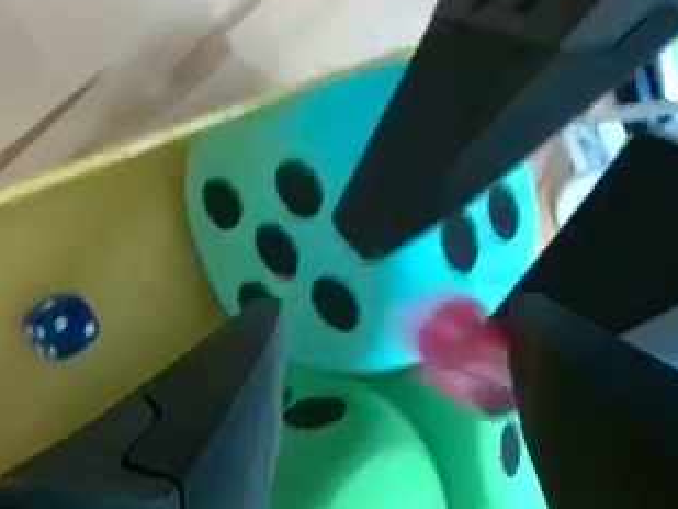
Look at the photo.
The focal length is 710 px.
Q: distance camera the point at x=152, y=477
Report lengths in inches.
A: ~2.4 in
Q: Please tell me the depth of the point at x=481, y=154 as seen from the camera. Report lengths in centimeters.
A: ~9.4 cm
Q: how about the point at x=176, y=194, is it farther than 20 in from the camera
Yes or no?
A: No
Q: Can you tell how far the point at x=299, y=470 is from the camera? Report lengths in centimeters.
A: ~17.1 cm
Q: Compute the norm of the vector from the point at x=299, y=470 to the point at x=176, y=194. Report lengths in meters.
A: ~0.101 m
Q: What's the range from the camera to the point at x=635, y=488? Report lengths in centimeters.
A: ~7.2 cm
